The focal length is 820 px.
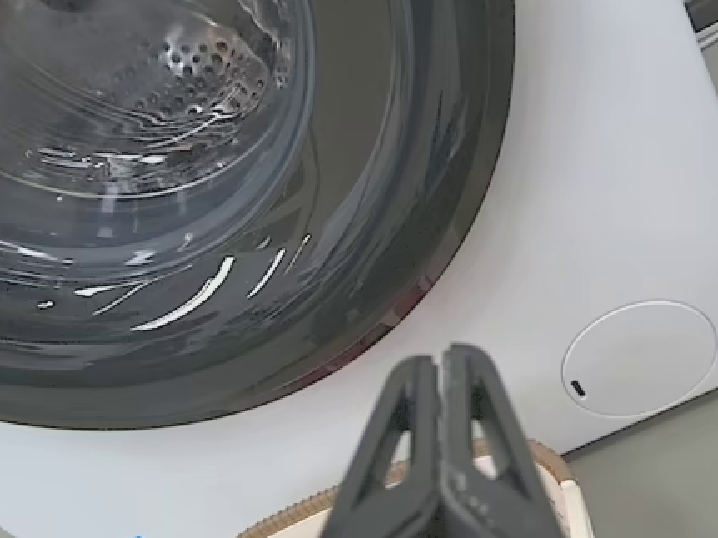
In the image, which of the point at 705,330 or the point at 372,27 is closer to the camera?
the point at 372,27

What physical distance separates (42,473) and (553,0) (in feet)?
1.47

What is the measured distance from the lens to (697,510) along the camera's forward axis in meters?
0.55

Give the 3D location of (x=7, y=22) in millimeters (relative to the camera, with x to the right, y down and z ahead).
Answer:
(-182, -128, 444)

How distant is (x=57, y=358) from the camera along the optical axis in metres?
0.51

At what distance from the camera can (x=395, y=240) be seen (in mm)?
454

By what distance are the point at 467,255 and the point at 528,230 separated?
0.04 metres

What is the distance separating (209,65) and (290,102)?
0.162 ft

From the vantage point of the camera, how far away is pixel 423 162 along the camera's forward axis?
16.80 inches

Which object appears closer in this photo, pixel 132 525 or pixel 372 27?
pixel 372 27

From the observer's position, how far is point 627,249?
1.631 feet

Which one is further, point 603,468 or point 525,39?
point 603,468

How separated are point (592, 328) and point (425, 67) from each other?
229 mm

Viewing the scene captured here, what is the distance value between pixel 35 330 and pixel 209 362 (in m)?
0.11

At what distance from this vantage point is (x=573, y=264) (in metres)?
0.51

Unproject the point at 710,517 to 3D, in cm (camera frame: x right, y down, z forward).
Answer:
(24.1, 17.0, 53.5)

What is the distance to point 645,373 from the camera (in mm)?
562

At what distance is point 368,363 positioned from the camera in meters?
0.54

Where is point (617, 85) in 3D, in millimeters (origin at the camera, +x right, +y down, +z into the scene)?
(140, -100, 437)

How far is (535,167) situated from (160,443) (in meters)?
0.31

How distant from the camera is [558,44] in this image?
1.390 ft
